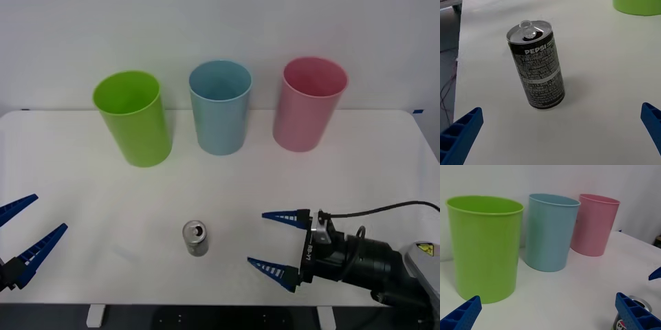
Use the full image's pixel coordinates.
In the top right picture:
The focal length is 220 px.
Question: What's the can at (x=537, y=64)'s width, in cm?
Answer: Somewhere near 5.0 cm.

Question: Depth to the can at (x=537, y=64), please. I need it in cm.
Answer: It's about 23.4 cm away.

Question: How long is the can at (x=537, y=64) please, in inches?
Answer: Best guess, 4.4 in.

